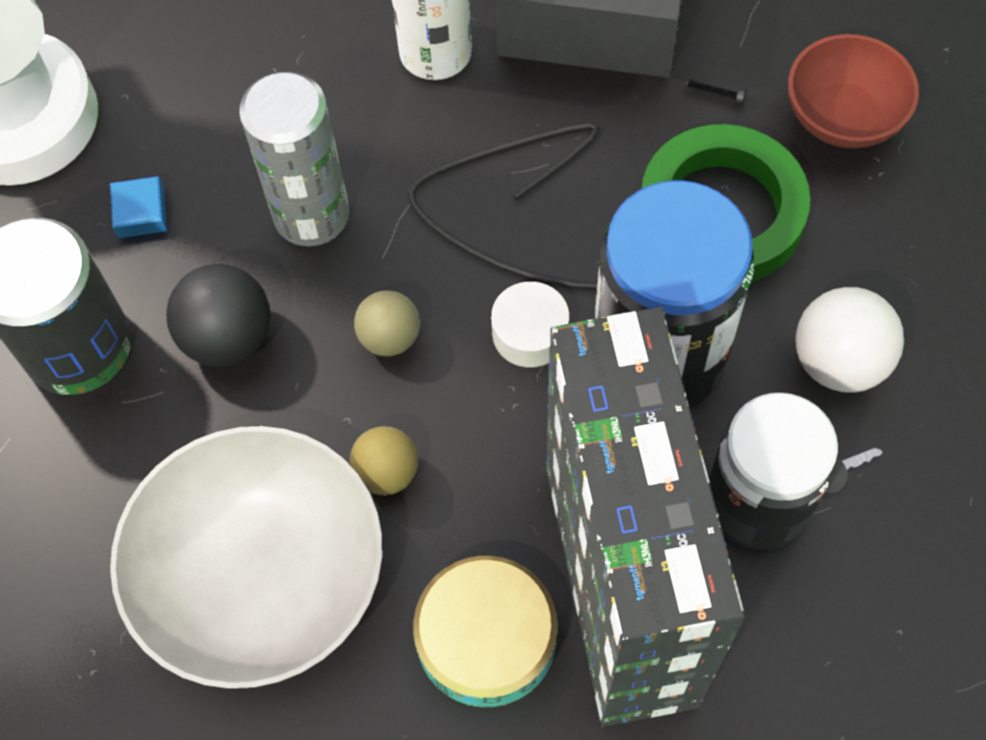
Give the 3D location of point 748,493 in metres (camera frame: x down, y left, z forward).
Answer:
(0.071, -0.146, 0.826)

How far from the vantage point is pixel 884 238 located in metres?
0.99

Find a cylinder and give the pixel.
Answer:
(527, 322)

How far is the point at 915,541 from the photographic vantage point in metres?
0.90

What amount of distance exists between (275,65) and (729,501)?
474 mm

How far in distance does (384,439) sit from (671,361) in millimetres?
232

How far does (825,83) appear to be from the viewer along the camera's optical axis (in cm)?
103.8

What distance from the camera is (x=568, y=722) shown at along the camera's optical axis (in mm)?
859

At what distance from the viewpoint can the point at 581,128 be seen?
103.0 cm

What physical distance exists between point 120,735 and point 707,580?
1.276 feet

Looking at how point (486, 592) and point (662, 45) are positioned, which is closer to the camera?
point (486, 592)

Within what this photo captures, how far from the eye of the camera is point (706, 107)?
103.8cm

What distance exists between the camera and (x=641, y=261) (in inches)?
32.09

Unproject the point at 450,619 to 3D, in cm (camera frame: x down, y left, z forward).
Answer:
(14.6, 2.5, 85.1)

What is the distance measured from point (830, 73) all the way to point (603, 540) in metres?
0.49

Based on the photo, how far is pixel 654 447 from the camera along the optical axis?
0.71 metres

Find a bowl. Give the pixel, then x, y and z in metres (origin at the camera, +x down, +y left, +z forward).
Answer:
(246, 557), at (0.117, 0.154, 0.902)

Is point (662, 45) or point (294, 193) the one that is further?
point (662, 45)

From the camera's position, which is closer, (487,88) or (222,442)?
(222,442)
